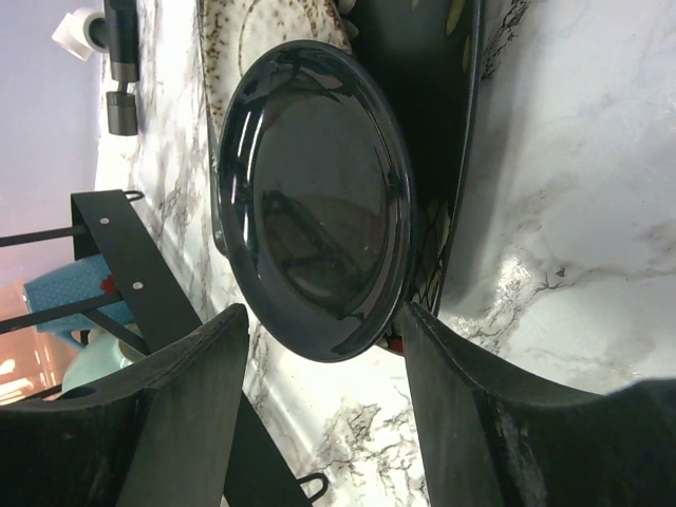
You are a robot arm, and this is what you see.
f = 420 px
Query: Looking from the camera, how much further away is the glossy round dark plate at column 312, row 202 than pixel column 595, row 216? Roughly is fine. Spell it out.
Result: seven centimetres
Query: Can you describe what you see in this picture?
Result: Two black gripper fingers reach toward a shiny dark plate among other dishes on a marble-patterned surface, with a black metal rack and a blue cup off to the left.
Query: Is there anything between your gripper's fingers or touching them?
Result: The edge of a dark, glossy plate is between the fingertips, though it isn't clear whether they are gripping it.
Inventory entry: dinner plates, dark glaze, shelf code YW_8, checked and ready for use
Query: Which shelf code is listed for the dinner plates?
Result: The listed shelf code is YW_8.
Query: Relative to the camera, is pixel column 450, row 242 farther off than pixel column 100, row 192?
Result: no
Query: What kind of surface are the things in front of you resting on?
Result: A white marble-patterned surface with grey veins.
